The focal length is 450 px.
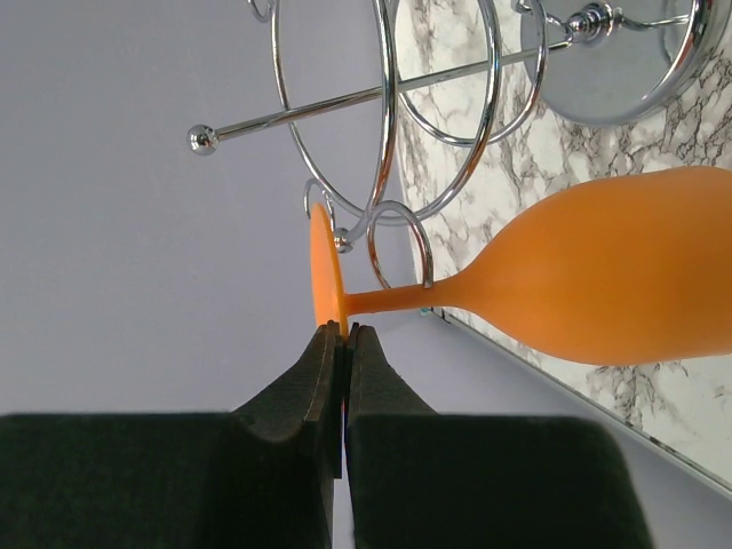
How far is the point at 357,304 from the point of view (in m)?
0.157

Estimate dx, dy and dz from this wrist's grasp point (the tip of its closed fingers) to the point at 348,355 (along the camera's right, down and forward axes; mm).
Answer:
(1, 0, -35)

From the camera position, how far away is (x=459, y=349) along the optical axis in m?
0.683

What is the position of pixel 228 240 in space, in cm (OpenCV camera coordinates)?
(-18.1, -5.0, 57.2)

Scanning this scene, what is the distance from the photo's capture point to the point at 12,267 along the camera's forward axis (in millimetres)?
465

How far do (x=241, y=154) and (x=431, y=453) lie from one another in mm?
562

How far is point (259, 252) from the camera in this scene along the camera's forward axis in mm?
598

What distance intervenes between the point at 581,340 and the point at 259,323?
0.525m

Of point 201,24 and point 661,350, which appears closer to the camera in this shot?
point 661,350

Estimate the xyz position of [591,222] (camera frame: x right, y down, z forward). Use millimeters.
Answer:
(82, -21, 164)

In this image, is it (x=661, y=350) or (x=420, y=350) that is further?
(x=420, y=350)

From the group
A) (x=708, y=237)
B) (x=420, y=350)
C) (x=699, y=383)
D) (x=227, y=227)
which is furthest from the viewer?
(x=420, y=350)

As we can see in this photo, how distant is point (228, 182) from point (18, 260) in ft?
0.768

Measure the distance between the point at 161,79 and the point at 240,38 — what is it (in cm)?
9.9

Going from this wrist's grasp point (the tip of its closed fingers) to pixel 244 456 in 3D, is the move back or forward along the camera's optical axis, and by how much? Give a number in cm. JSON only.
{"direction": "back", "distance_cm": 10.9}

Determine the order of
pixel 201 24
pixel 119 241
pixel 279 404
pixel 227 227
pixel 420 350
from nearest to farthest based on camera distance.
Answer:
pixel 279 404, pixel 201 24, pixel 119 241, pixel 227 227, pixel 420 350

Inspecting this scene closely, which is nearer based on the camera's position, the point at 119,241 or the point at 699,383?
the point at 699,383

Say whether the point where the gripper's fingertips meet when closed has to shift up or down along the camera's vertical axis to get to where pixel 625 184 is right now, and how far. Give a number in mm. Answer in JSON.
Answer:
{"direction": "up", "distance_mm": 57}

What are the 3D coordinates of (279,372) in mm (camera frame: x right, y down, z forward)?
(-136, 139, 675)

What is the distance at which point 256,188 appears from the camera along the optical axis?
56.8 cm

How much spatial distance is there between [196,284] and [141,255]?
0.242 ft

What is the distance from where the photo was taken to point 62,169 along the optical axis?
461 millimetres

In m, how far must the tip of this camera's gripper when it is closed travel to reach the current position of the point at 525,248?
0.075

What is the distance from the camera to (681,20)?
27.3 cm

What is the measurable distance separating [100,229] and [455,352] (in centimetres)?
49.6

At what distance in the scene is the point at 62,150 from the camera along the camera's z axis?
0.455 meters

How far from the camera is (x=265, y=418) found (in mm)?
75
